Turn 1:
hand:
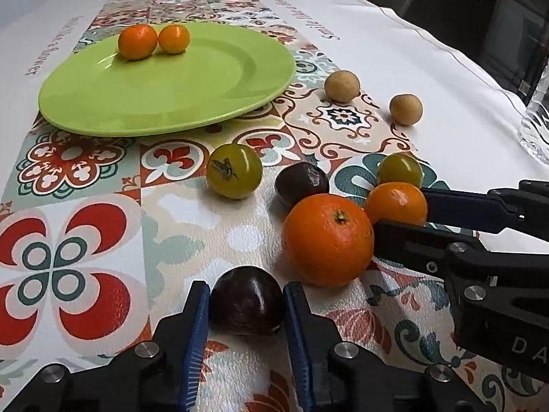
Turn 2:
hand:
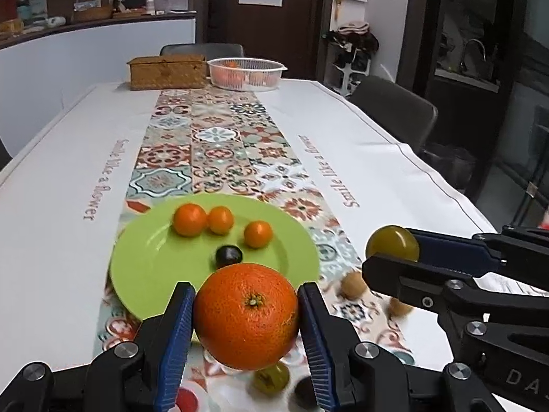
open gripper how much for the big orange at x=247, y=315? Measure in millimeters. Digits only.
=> 37
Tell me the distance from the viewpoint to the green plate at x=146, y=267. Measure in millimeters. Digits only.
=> 321
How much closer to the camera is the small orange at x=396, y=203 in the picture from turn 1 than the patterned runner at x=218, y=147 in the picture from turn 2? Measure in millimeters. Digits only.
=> 462
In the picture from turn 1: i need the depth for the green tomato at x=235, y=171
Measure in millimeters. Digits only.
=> 154
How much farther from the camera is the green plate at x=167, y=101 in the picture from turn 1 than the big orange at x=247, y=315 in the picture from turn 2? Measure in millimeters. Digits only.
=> 123
